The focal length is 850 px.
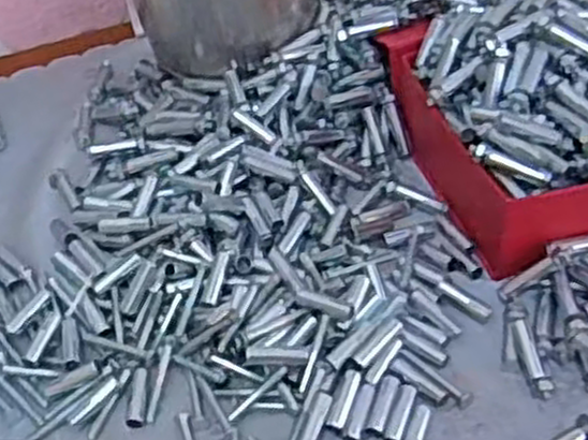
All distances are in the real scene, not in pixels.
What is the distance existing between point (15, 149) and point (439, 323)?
1.316 ft

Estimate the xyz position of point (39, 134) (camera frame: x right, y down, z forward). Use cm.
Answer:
(-22.4, -7.5, 74.9)

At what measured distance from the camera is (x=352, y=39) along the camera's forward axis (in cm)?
71.2

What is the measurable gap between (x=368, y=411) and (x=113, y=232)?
0.232 m

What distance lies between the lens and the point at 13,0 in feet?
2.765

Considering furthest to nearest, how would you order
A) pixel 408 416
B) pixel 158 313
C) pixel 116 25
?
pixel 116 25
pixel 158 313
pixel 408 416

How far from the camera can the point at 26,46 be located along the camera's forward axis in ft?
2.863

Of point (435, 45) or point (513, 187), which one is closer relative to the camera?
point (513, 187)

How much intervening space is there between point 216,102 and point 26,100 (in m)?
0.198

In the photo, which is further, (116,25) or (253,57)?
(116,25)

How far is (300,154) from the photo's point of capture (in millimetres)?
671

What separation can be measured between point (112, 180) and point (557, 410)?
37.4cm

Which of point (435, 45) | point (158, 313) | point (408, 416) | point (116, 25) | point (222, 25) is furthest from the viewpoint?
point (116, 25)

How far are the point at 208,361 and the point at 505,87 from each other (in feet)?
0.900

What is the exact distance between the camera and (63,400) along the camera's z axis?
548 millimetres

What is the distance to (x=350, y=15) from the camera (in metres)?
0.745

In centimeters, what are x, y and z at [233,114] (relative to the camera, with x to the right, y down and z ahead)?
(-4.8, -8.3, 67.0)

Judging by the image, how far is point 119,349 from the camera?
1.869 feet

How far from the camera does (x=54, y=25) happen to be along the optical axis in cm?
87.5

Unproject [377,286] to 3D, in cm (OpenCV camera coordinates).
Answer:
(5.7, 4.5, 58.3)

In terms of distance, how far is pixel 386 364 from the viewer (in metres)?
0.544

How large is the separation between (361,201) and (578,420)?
237mm

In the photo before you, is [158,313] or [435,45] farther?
[435,45]
